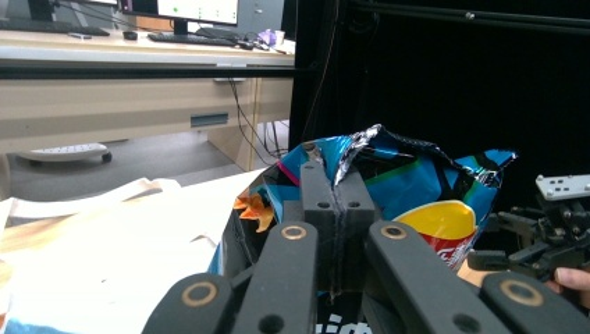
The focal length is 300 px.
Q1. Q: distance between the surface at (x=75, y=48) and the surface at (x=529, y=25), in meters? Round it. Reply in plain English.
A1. From the surface at (x=75, y=48) to the surface at (x=529, y=25) it is 1.50 meters.

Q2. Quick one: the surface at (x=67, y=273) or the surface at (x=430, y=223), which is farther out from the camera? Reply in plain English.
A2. Of the surface at (x=430, y=223) and the surface at (x=67, y=273), the more distant from the viewpoint is the surface at (x=67, y=273).

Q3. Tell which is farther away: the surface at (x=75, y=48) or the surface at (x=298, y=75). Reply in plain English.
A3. Of the surface at (x=75, y=48) and the surface at (x=298, y=75), the more distant from the viewpoint is the surface at (x=298, y=75).

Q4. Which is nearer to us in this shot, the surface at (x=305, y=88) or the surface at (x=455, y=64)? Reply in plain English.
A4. In the depth comparison of the surface at (x=305, y=88) and the surface at (x=455, y=64), the closer one is the surface at (x=455, y=64).

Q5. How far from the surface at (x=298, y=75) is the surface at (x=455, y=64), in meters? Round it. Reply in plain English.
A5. The 3D distance between the surface at (x=455, y=64) and the surface at (x=298, y=75) comes to 0.69 meters.

